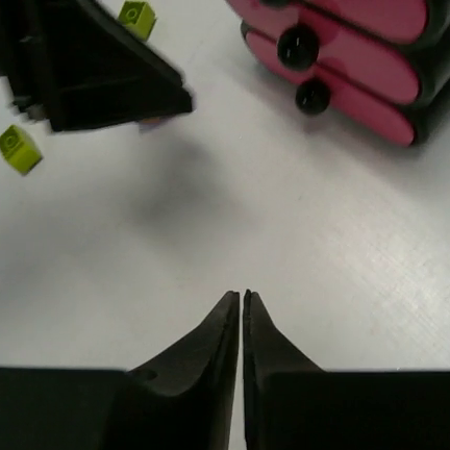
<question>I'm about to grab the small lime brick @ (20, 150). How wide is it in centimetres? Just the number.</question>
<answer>4</answer>
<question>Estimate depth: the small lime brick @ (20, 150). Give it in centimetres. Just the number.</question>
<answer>46</answer>
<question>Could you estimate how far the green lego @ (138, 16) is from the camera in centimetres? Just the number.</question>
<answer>45</answer>
